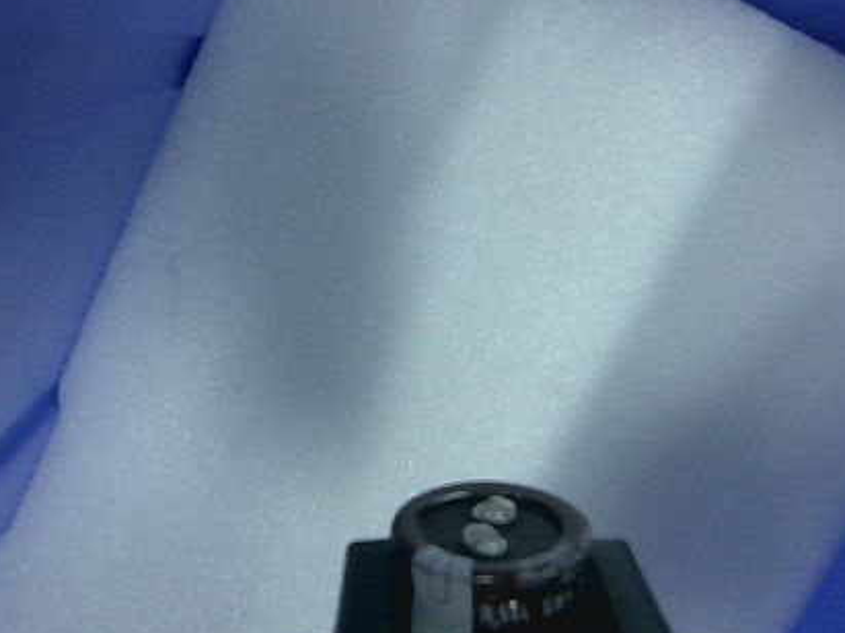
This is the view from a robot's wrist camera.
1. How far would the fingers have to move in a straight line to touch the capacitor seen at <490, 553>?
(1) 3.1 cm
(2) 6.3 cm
1
